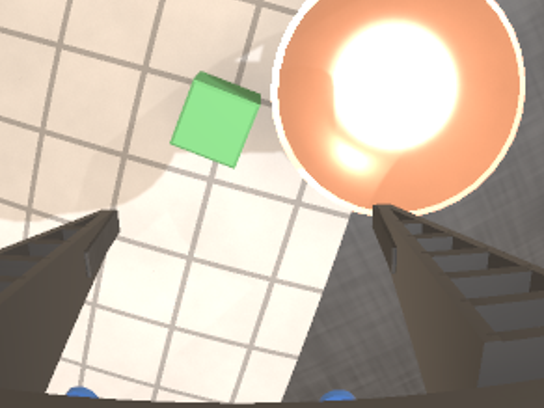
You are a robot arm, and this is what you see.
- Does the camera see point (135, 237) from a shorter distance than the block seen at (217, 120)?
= No.
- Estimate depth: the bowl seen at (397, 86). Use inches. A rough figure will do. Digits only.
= 11
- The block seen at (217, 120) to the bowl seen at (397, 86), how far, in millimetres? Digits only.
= 93
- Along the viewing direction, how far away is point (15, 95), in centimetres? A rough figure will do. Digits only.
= 29
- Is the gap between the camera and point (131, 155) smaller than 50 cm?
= Yes.
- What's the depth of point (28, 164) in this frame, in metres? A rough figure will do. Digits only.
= 0.30
